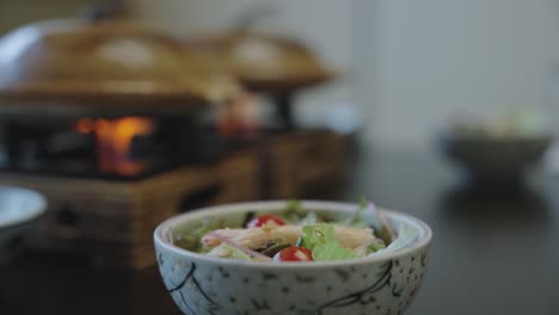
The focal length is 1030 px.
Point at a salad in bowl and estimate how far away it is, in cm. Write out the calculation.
Position in the image: (292, 236)
Edge pixels: (174, 239), (394, 234)
Span in the image = √((394 - 174)² + (239 - 234)²) = 220 px
Actual span ≈ 11.3 cm
Depth = focal length · actual span / span in the image = 1030 · 11.3 / 220 = 52.9 cm
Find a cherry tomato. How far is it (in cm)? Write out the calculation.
Position in the image: (294, 254)
Edge pixels: (274, 257), (312, 253)
Span in the image = √((312 - 274)² + (257 - 253)²) = 38 px
Actual span ≈ 1.9 cm
Depth = focal length · actual span / span in the image = 1030 · 1.9 / 38 = 51.5 cm
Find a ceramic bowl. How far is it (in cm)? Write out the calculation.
Position in the image: (495, 155)
Edge pixels: (442, 150), (542, 155)
Span in the image = √((542 - 442)² + (155 - 150)²) = 100 px
Actual span ≈ 10.5 cm
Depth = focal length · actual span / span in the image = 1030 · 10.5 / 100 = 108.2 cm
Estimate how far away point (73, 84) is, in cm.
74.0
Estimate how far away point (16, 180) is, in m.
0.758
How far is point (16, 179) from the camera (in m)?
0.758
